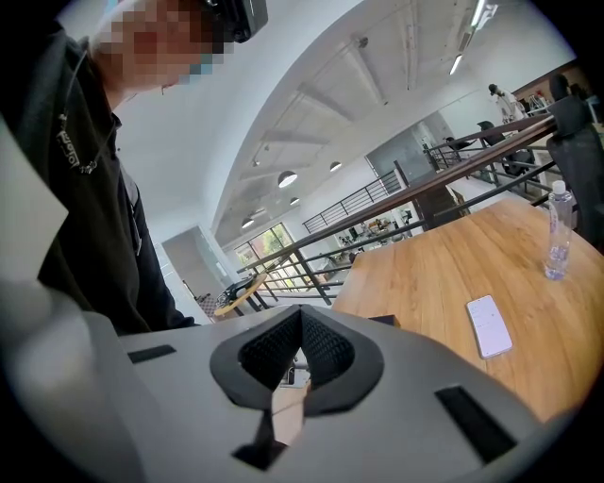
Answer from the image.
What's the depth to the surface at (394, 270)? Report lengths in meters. 0.58
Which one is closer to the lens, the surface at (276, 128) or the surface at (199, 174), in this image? surface at (199, 174)
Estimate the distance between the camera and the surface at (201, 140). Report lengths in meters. 1.72
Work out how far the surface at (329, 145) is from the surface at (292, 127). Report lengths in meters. 2.62
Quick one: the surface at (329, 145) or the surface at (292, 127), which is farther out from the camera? surface at (329, 145)
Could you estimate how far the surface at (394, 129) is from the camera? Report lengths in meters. 4.09
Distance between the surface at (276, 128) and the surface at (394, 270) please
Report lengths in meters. 4.27
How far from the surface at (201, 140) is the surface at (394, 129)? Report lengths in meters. 6.14
